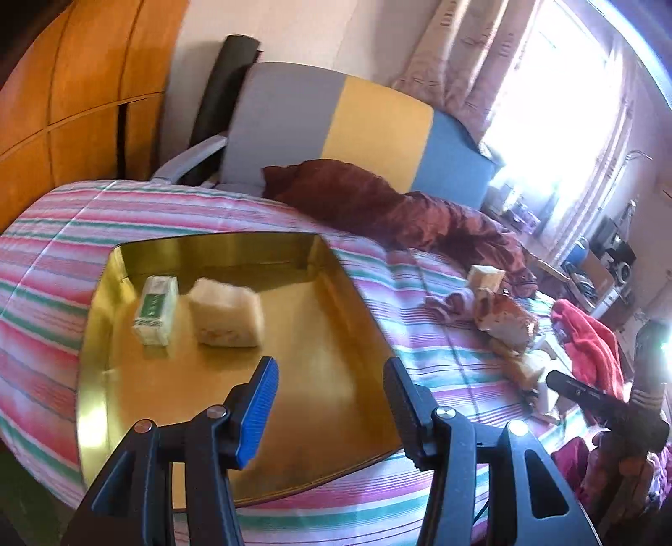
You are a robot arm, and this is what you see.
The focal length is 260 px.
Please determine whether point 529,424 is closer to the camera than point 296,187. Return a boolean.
true
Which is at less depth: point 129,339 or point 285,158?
point 129,339
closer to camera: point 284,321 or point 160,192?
point 284,321
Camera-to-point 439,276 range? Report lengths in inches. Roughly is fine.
18 inches
